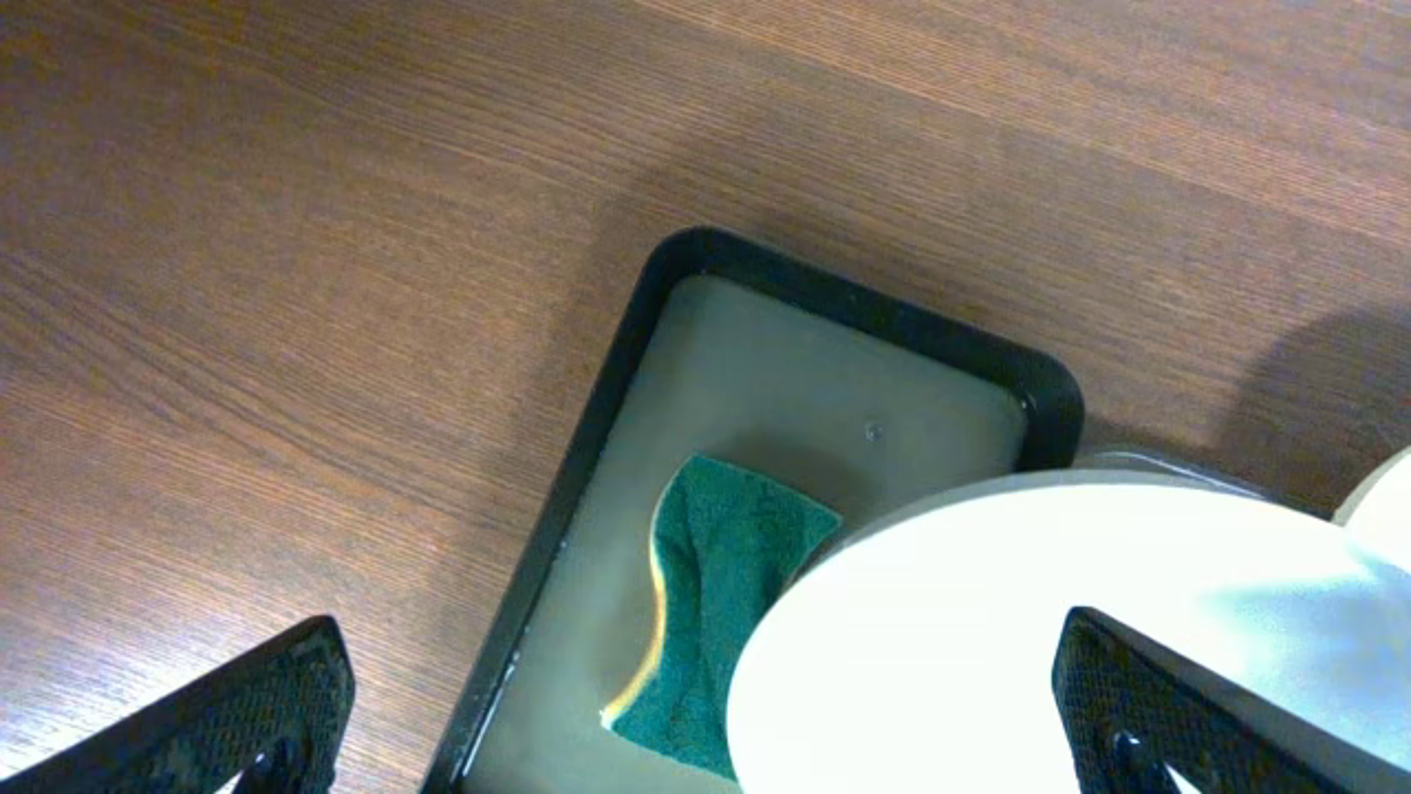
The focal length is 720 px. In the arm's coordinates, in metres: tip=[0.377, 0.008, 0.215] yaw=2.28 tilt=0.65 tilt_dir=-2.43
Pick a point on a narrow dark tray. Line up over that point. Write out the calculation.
Narrow dark tray: at (708, 252)
Where the gripper would land: (707, 576)
Gap right in the picture ≈ 0.000 m
Gap up in the picture ≈ 0.141 m
Picture right, in the arm's axes = (cos(yaw), sin(yaw)) = (cos(2.28), sin(2.28)) = (-0.651, 0.759)
Picture up, in the arm's axes = (-sin(yaw), cos(yaw)) = (-0.759, -0.651)
Move = gap right * picture right + gap up * picture up = 0.000 * (-0.651, 0.759) + 0.141 * (-0.759, -0.651) = (-0.107, -0.092) m
Target = tip + move = (0.377, 0.008) + (-0.107, -0.092) = (0.270, -0.084) m
Length of the move = sqrt((-0.107)^2 + (-0.092)^2) = 0.141 m
Lined up already (within 0.02 m)? 0.141 >= 0.02, so no
